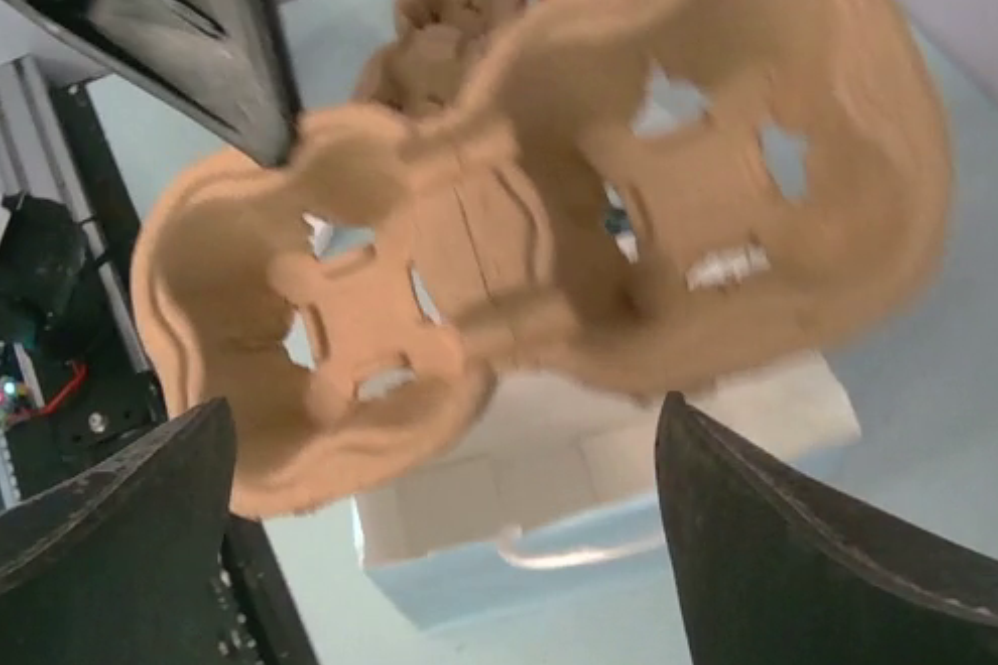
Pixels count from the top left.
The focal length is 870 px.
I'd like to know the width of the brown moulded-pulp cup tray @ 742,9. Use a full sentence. The estimated width of the brown moulded-pulp cup tray @ 742,9 is 0.088 m.
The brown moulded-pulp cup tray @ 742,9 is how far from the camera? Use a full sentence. The camera is separated from the brown moulded-pulp cup tray @ 742,9 by 0.214 m.
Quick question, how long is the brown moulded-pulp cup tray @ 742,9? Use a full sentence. Judging from the image, the brown moulded-pulp cup tray @ 742,9 is about 0.210 m long.
